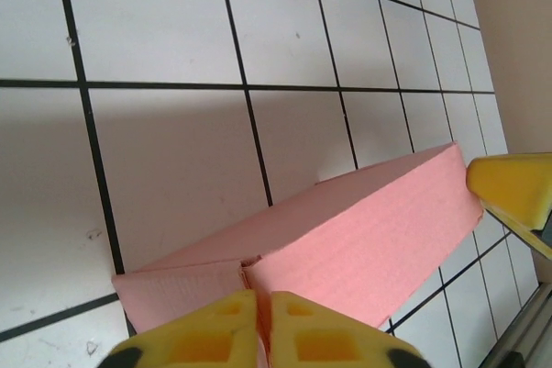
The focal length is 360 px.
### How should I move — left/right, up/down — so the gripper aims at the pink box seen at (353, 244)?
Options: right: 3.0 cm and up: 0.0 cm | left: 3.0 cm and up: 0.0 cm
right: 3.0 cm and up: 0.0 cm

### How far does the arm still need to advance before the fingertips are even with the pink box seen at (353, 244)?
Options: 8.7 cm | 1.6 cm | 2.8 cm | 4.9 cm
2.8 cm

